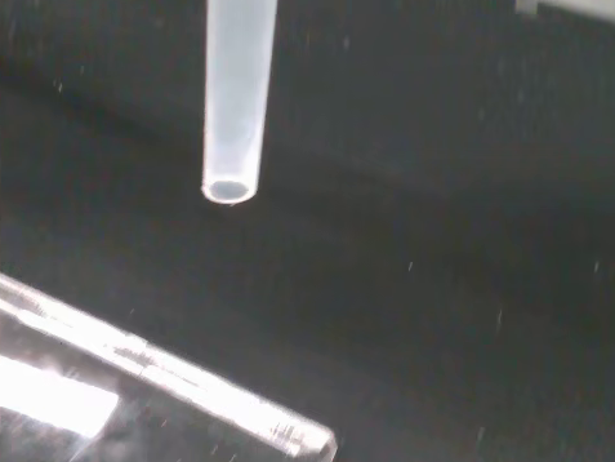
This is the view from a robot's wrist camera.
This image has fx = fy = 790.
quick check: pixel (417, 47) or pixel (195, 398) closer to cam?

pixel (195, 398)

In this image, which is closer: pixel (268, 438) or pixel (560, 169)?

pixel (268, 438)

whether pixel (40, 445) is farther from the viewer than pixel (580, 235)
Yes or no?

no

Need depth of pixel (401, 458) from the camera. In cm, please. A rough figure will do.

around 26 cm

